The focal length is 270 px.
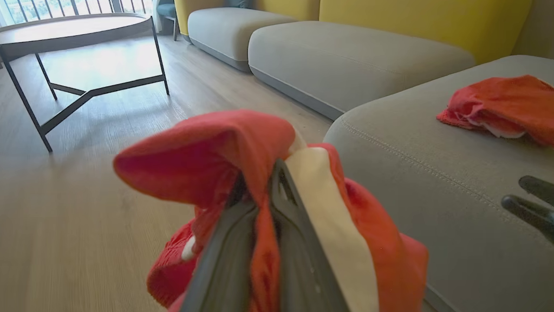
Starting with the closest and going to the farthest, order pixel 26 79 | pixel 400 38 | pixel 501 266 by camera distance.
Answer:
pixel 501 266, pixel 400 38, pixel 26 79

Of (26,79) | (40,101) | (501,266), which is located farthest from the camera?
(26,79)

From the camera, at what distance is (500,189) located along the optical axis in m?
0.406

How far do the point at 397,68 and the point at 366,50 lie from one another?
19.7 cm

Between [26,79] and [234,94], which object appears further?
[26,79]

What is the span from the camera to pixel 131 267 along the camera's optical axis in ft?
2.328

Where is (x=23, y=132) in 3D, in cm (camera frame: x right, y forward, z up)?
(-128.2, 126.8, 11.4)

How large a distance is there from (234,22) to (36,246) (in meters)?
1.622

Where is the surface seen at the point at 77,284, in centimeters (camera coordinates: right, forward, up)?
(-50.6, 67.2, -32.4)

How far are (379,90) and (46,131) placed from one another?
4.569 feet

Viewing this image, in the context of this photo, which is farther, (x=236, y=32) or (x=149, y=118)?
(x=236, y=32)

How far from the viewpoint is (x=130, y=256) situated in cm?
73.7

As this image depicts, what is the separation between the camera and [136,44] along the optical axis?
2.646 metres

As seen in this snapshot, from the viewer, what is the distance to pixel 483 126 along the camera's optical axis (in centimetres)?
47.4

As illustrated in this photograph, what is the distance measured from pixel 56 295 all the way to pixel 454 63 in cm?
146.8

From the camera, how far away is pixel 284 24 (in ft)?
5.278

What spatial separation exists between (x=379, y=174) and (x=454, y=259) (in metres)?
0.187

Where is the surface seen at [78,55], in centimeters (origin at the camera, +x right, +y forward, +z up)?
(-187.2, 235.1, 94.7)

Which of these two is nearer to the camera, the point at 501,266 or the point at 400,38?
the point at 501,266

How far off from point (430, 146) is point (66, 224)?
102.3 centimetres

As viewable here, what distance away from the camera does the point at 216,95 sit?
5.234 feet

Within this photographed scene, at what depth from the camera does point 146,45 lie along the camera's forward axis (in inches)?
101.81

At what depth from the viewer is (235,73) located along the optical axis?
1.898m
